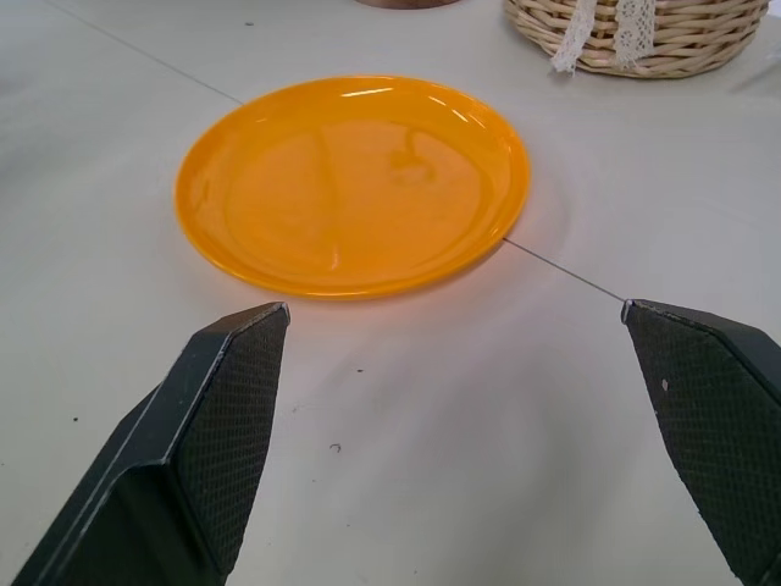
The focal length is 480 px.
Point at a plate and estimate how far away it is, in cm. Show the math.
Pixel: (354, 176)
Edge pixels: (175, 188), (529, 188)
Size in the image = 529 - 175 = 354 px
True size ≈ 19.8 cm
Distance from the camera = focal length × true size / size in the image = 480 × 19.8 / 354 = 26.8 cm
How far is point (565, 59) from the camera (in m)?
0.34
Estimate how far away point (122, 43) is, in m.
0.44
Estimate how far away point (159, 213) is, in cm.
28.8
